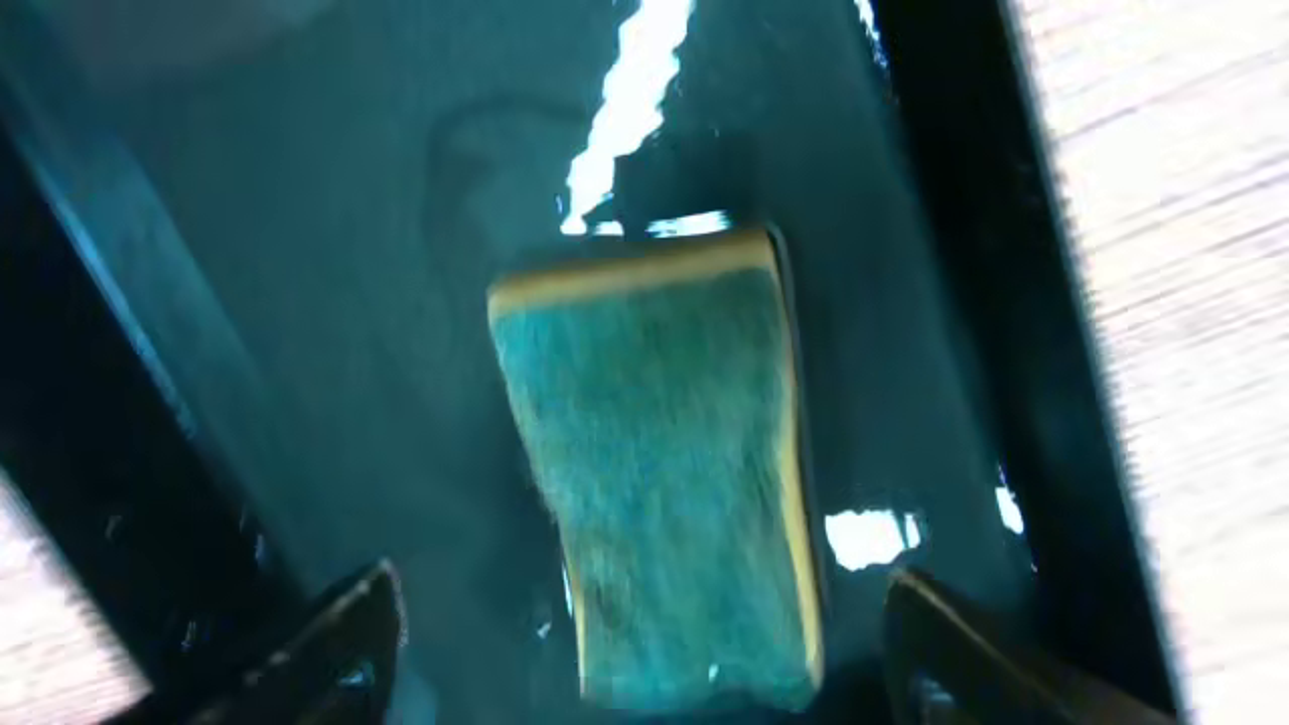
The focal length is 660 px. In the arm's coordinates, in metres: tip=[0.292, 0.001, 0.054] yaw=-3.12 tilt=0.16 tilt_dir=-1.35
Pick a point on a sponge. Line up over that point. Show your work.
Sponge: pixel (641, 341)
Where the gripper would land: (644, 494)
Offset right in the image: about 0.000 m
Offset up in the image: about 0.030 m
Image right, in the arm's axes = (cos(yaw), sin(yaw)) = (cos(-3.12), sin(-3.12)) = (-1.000, -0.022)
Image up, in the arm's axes = (-sin(yaw), cos(yaw)) = (0.022, -1.000)
Move = offset right * image right + offset up * image up = 0.000 * (-1.000, -0.022) + 0.030 * (0.022, -1.000) = (0.001, -0.030) m
Goal = tip + move = (0.292, 0.001) + (0.001, -0.030) = (0.293, -0.029) m
Length of the move = sqrt(0.001^2 + (-0.030)^2) = 0.030 m
Already lined up (within 0.02 m)? 0.030 >= 0.02, so no
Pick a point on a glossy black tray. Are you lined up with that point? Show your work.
Glossy black tray: pixel (297, 184)
Where the gripper would land: (644, 494)
Offset right in the image: about -0.078 m
Offset up in the image: about 0.058 m
Image right, in the arm's axes = (cos(yaw), sin(yaw)) = (cos(-3.12), sin(-3.12)) = (-1.000, -0.022)
Image up, in the arm's axes = (-sin(yaw), cos(yaw)) = (0.022, -1.000)
Move = offset right * image right + offset up * image up = -0.078 * (-1.000, -0.022) + 0.058 * (0.022, -1.000) = (0.079, -0.056) m
Goal = tip + move = (0.292, 0.001) + (0.079, -0.056) = (0.371, -0.055) m
Length of the move = sqrt(0.079^2 + (-0.056)^2) = 0.097 m
Lined up (within 0.02 m)? 0.097 >= 0.02, so no
